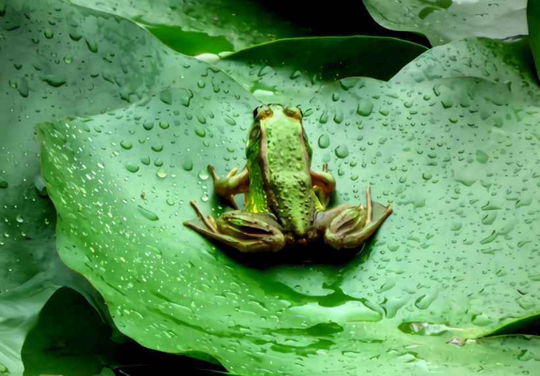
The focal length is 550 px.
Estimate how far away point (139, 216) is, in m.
0.180
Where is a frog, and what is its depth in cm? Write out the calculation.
Pixel: (284, 194)
Edges: (209, 165), (375, 230)
Span in the image = √((375 - 209)² + (230 - 165)²) = 178 px
Physical span ≈ 6.5 cm
Distance = focal length × physical span / span in the image = 550 × 6.5 / 178 = 20.1 cm
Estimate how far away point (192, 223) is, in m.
0.187
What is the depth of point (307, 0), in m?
0.262
